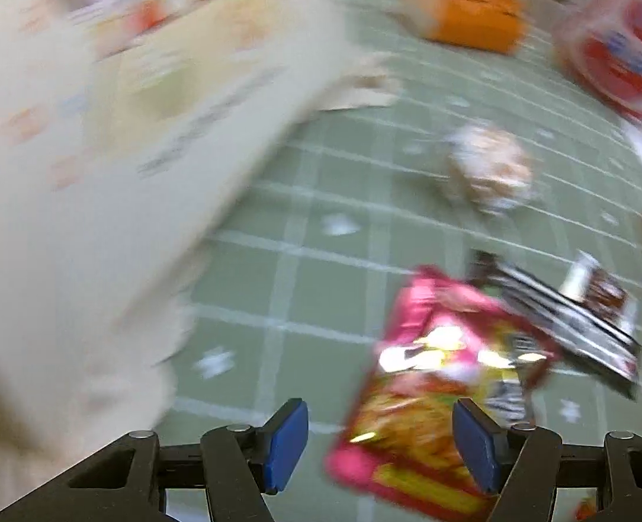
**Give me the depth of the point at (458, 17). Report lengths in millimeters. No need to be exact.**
449 millimeters.

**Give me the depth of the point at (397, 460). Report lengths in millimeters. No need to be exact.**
186 millimeters.

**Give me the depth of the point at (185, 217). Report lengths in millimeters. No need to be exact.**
211 millimeters.

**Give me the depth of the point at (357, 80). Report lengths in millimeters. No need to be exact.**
357 millimeters.

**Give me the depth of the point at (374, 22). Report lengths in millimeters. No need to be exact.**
479 millimeters.

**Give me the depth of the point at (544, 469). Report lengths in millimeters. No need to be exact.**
71 millimeters.

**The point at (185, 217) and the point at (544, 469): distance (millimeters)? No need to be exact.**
189 millimeters.

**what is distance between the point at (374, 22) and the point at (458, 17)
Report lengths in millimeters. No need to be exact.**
101 millimeters.

